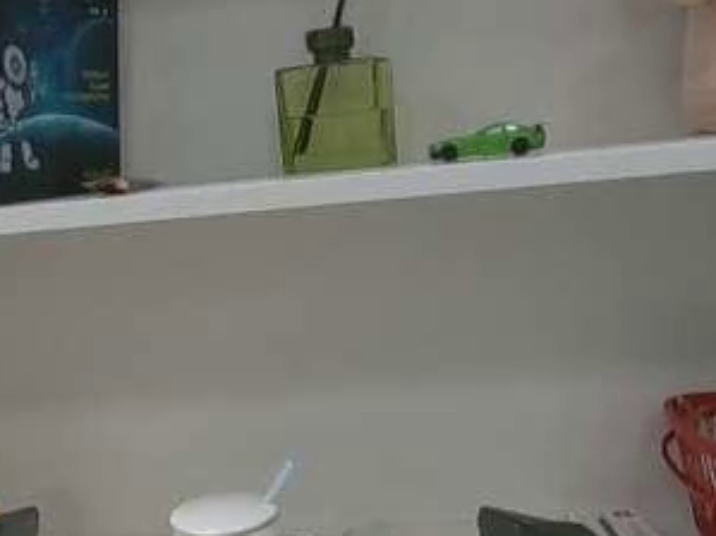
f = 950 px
Which of these two is further from the camera: the spot at (432, 29), the spot at (53, 206)? -> The spot at (432, 29) is farther.
Which is closer to where the photo was taken from, the spot at (61, 343) or the spot at (377, 187)? -> The nearer one is the spot at (377, 187).
Looking at this photo, what's the depth of the spot at (164, 266)? -> Approximately 34.6 centimeters.
Give me the depth of the spot at (386, 80). -> 31.6 centimeters from the camera.
Say the depth of the spot at (583, 44). -> Approximately 33.4 centimeters.
